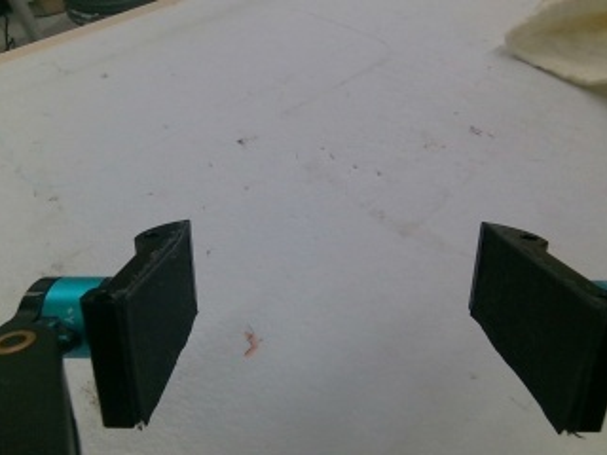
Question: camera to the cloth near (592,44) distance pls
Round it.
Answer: roughly 32 cm

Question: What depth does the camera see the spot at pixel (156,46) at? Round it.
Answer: roughly 36 cm

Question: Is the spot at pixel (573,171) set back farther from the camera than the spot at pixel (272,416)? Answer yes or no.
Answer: yes

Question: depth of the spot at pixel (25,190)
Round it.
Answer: roughly 24 cm

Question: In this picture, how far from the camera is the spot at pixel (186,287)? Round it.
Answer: roughly 10 cm

